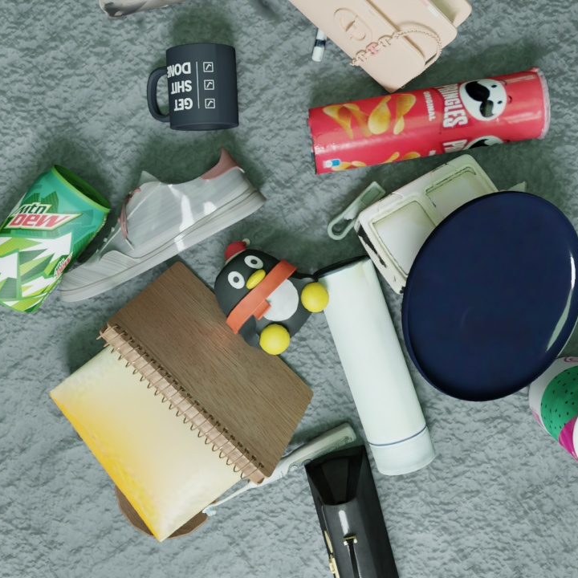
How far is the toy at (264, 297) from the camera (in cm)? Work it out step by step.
Opposite edges: (224, 253), (323, 310)
Physical size across the line of sight ≈ 11.9 cm
Apparent size = √((323 − 224)² + (310 − 253)²) = 114 px
Focal length ≈ 740 px
Depth = focal length × physical size ÷ apparent size = 740 × 11.9 ÷ 114 = 77.2 cm
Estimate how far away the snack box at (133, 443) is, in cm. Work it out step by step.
Opposite edges: (84, 364), (202, 510)
Physical size across the line of sight ≈ 19.8 cm
Apparent size = √((202 − 84)² + (510 − 364)²) = 188 px
Depth = focal length × physical size ÷ apparent size = 740 × 19.8 ÷ 188 = 77.9 cm
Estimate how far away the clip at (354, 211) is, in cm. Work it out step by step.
Opposite edges: (329, 236), (382, 187)
Physical size across the line of sight ≈ 7.7 cm
Apparent size = √((382 − 329)² + (236 − 187)²) = 72 px
Depth = focal length × physical size ÷ apparent size = 740 × 7.7 ÷ 72 = 79.1 cm
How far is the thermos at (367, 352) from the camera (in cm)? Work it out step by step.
Opposite edges: (339, 262), (410, 472)
Physical size across the line of sight ≈ 23.6 cm
Apparent size = √((410 − 339)² + (472 − 262)²) = 222 px
Depth = focal length × physical size ÷ apparent size = 740 × 23.6 ÷ 222 = 78.7 cm
